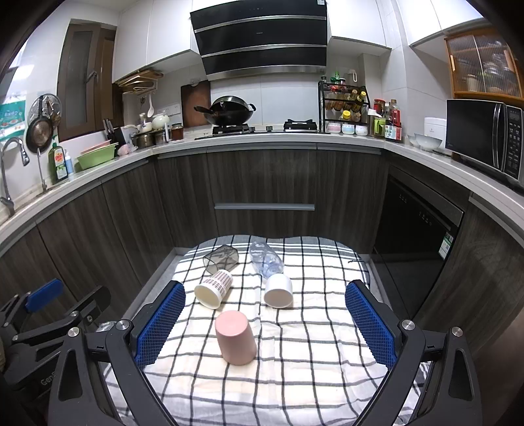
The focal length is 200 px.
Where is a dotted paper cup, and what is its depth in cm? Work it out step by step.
Pixel: (213, 288)
Endpoints: (202, 280), (226, 294)
Apparent size = √((226 − 202)² + (294 − 280)²) = 28 px
True size ≈ 6.6 cm
Depth = focal length × true size / apparent size = 200 × 6.6 / 28 = 47.1 cm
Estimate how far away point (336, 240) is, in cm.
119.6
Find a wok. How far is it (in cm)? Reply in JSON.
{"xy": [230, 111], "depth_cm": 107.6}
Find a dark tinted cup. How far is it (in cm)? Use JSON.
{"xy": [220, 259], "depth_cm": 57.2}
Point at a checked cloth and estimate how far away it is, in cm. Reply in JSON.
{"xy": [310, 354], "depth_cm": 34.1}
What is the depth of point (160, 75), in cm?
115.9
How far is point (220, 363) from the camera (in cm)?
32.7
